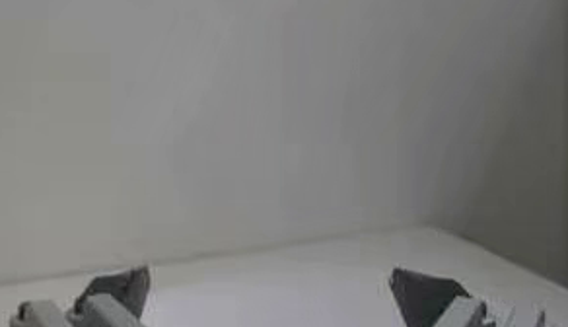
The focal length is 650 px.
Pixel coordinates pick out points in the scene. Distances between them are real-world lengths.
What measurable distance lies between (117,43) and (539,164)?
53.0cm

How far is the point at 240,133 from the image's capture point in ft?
2.418

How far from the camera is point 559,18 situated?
802mm

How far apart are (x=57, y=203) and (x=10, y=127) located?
9.7 cm

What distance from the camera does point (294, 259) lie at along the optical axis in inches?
27.65

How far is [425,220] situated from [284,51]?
0.265 m

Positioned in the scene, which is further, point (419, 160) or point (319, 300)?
point (419, 160)

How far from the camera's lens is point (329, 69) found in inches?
29.56

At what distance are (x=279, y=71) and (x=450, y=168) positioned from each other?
24.0 cm

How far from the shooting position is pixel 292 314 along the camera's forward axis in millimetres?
542

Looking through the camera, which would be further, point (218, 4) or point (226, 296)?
point (218, 4)

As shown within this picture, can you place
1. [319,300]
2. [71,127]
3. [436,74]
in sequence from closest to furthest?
[319,300], [71,127], [436,74]

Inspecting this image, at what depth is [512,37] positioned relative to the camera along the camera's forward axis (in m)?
0.793

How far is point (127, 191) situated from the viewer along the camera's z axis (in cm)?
71.8

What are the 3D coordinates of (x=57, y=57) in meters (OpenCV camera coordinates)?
(-0.249, -0.116, 0.688)

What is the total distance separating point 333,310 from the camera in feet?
1.767

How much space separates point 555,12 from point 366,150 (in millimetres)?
291

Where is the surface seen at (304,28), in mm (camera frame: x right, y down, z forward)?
(22, -156, 740)

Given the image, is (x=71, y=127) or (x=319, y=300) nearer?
(x=319, y=300)

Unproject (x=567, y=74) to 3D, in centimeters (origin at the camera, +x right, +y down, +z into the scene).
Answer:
(34.7, -11.0, 81.3)

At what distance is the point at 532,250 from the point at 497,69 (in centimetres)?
23.0

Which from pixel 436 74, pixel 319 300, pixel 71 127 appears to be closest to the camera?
pixel 319 300

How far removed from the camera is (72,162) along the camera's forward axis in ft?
2.305
